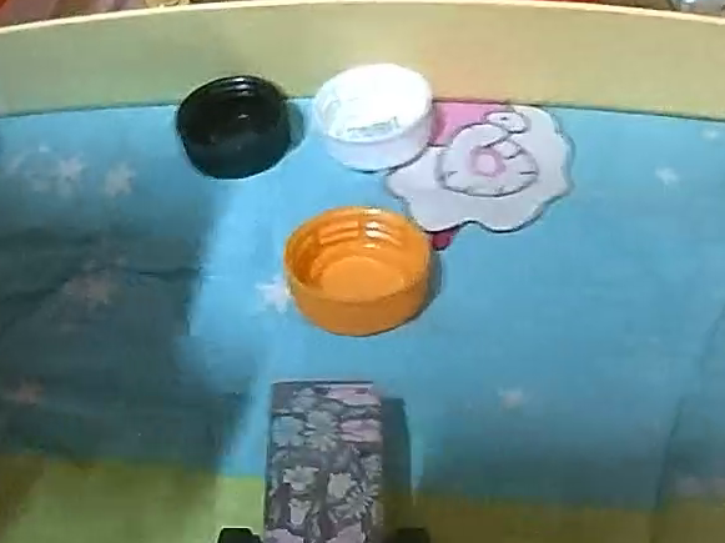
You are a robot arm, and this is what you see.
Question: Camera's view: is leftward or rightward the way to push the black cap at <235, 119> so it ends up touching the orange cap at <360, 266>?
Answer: Rightward

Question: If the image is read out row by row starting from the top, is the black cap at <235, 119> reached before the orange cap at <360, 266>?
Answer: Yes

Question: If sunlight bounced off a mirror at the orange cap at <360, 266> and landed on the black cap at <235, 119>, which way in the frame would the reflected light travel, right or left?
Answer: Left

